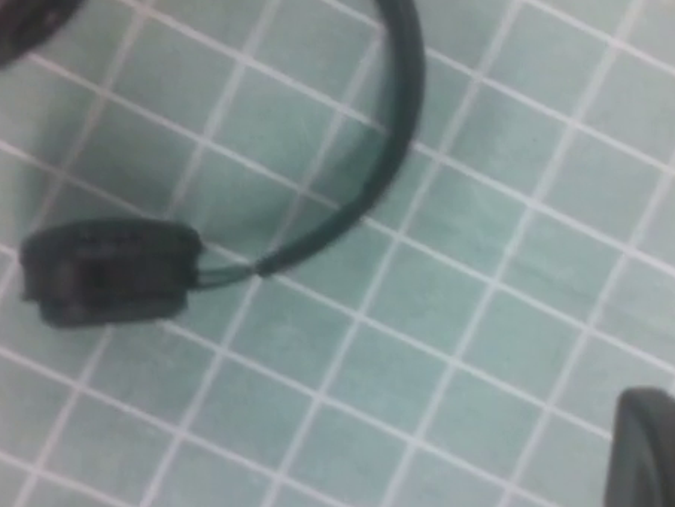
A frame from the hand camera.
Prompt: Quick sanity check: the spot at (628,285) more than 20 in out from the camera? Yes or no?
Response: No.

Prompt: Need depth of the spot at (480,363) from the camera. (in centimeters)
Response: 40.6 cm.

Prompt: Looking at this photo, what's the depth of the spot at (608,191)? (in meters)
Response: 0.415 m.

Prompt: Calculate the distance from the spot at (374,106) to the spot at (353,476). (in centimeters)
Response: 16.7 cm.

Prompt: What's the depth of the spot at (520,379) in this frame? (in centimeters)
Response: 40.6 cm.

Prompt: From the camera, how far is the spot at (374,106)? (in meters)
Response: 0.411 m.

